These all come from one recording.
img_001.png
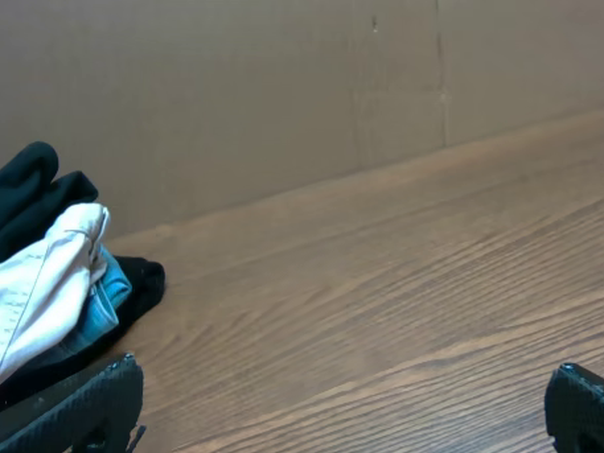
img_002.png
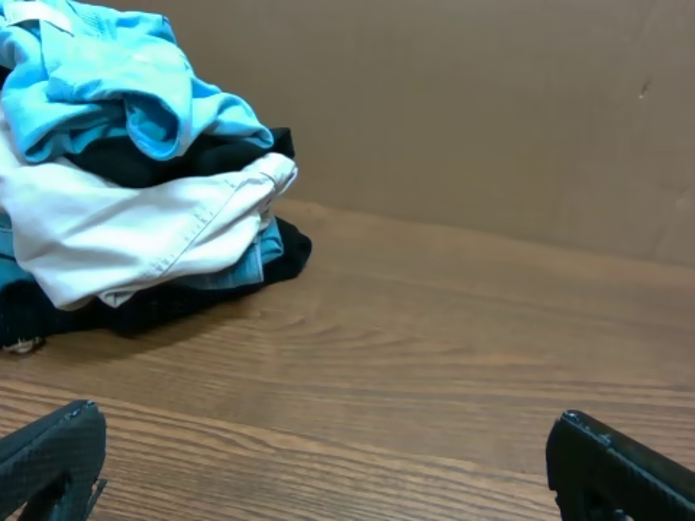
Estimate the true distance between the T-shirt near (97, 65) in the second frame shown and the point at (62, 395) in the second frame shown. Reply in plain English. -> The actual distance between the T-shirt near (97, 65) in the second frame shown and the point at (62, 395) in the second frame shown is close to 22.1 cm.
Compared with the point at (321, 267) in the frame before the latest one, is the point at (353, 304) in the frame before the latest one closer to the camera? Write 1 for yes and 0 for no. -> 1
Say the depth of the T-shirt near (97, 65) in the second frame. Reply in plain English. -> Looking through the camera, the T-shirt near (97, 65) in the second frame is about 31.1 cm away.
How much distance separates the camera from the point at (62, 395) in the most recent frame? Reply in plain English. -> Seen from the camera, the point at (62, 395) in the most recent frame lies at a depth of 29.5 cm.
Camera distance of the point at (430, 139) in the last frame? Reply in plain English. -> The camera's distance to the point at (430, 139) in the last frame comes out to 57.6 cm.
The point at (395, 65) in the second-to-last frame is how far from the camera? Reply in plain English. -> The range from the camera to the point at (395, 65) in the second-to-last frame is 60.1 cm.
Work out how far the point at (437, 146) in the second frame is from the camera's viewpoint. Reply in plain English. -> The camera's distance to the point at (437, 146) in the second frame comes out to 57.9 cm.
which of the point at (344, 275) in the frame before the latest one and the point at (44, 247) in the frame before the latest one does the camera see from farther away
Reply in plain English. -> Between the point at (344, 275) in the frame before the latest one and the point at (44, 247) in the frame before the latest one, the more distant from the lens is the point at (344, 275) in the frame before the latest one.
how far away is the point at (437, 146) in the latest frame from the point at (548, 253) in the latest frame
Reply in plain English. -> The distance from the point at (548, 253) in the latest frame to the point at (437, 146) in the latest frame is 19.2 cm.
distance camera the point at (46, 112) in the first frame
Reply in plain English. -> In camera coordinates, the point at (46, 112) in the first frame has a depth of 53.4 cm.
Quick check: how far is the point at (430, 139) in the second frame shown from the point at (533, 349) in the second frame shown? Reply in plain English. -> Going straight from the point at (430, 139) in the second frame shown to the point at (533, 349) in the second frame shown covers 28.2 cm.
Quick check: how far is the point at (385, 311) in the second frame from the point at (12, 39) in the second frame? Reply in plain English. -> A string stretched from the point at (385, 311) in the second frame to the point at (12, 39) in the second frame would measure 35.6 cm.
